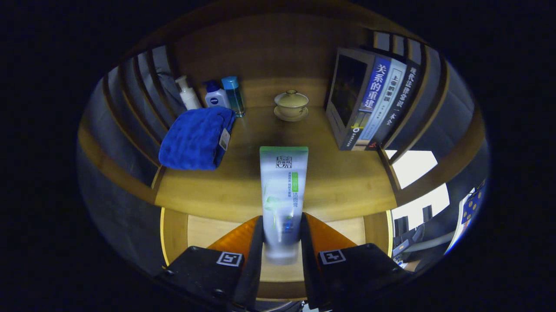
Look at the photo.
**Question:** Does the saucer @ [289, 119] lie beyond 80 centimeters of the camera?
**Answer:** no

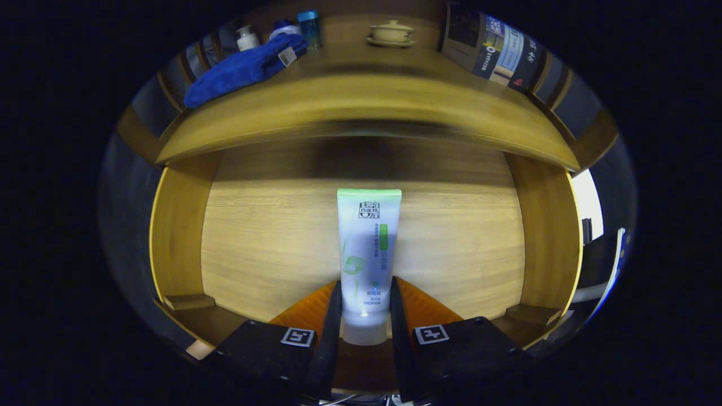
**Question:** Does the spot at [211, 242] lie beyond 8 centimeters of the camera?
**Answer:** yes

